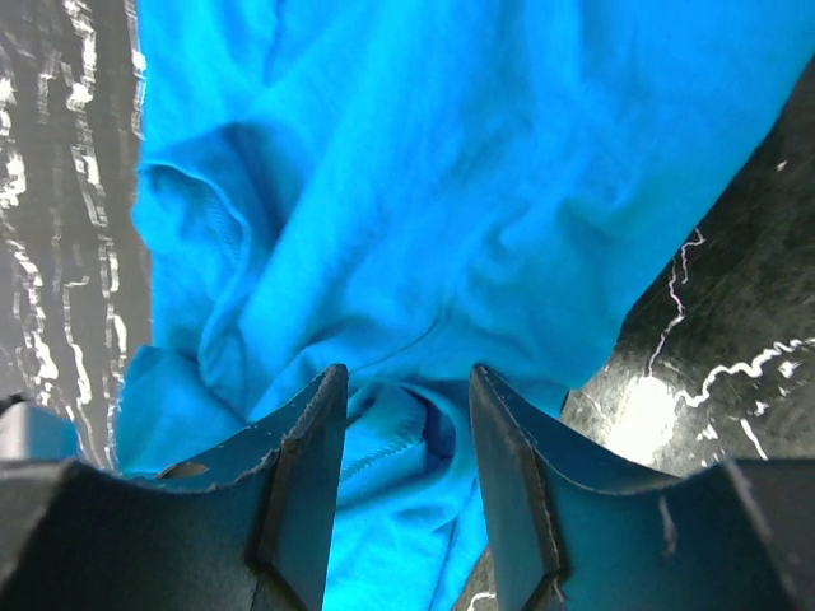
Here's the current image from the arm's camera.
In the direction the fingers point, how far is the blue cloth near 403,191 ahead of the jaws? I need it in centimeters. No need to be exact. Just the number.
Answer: 5
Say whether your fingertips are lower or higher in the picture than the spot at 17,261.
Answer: lower
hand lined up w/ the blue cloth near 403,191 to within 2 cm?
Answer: no
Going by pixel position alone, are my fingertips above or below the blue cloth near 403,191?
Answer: below
